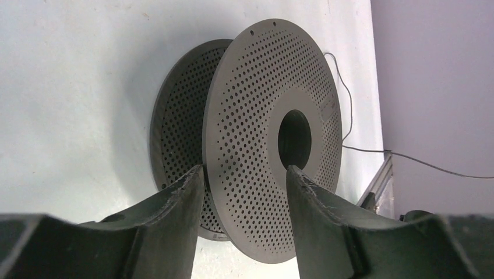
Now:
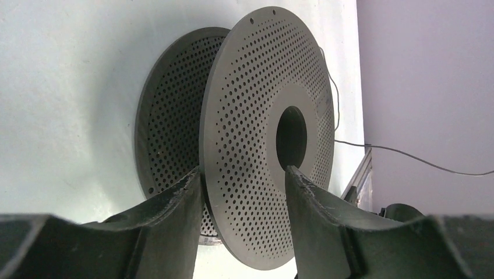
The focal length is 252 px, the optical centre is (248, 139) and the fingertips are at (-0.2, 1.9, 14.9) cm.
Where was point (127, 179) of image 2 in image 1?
[142, 176]
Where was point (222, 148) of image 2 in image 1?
[223, 146]
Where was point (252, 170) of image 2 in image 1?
[253, 168]
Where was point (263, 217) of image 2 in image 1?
[266, 217]
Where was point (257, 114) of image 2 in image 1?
[257, 116]
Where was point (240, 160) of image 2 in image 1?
[241, 158]
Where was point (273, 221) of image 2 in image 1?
[277, 221]
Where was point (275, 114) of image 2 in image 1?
[276, 117]
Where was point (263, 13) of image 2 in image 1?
[263, 25]
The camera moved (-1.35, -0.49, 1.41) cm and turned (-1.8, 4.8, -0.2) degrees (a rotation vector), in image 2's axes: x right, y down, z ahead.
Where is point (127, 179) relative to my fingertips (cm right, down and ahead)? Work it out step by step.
In image 1: (142, 176)
Lens distortion: small
Corrected for the turn = (142, 176) rotated by (1.8, -4.8, 0.2) degrees = (117, 169)
Disparity in x = 117 - 127 = -10 px
Pixels from centre = 117 - 248 = -131 px
Depth = (focal length * move right - pixels from centre * move ahead) / disparity = (252 * (-1.35) - (-131) * 1.41) / (-10) = (-340.2 - (-184.71)) / (-10) = -155.49 / (-10) = 15.5 cm
Right of the camera ≈ -7.6 cm
Down from the camera ≈ 2.5 cm
Offset = (right, down, depth) - fingertips = (-7.6, 2.5, 15.5) - (-0.2, 1.9, 14.9) = (-7.4, 0.6, 0.6) cm
Is that point where the fingertips would close? no
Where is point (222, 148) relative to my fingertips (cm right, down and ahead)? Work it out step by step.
In image 1: (223, 146)
Lens distortion: small
Corrected for the turn = (223, 146) rotated by (1.8, -4.8, 0.2) degrees = (201, 138)
Disparity in x = 201 - 222 = -21 px
Pixels from centre = 201 - 248 = -47 px
Depth = (focal length * move right - pixels from centre * move ahead) / disparity = (252 * (-1.35) - (-47) * 1.41) / (-21) = (-340.2 - (-66.27)) / (-21) = -273.93 / (-21) = 13.0 cm
Right of the camera = (x - centre x) * depth / focal length = (222 - 248) * 13.0 / 252 = -1.3 cm
Down from the camera = (y - centre y) * depth / focal length = (148 - 139) * 13.0 / 252 = 0.5 cm
Offset = (right, down, depth) - fingertips = (-1.3, 0.5, 13.0) - (-0.2, 1.9, 14.9) = (-1.1, -1.4, -1.9) cm
Is that point where the fingertips would close? no
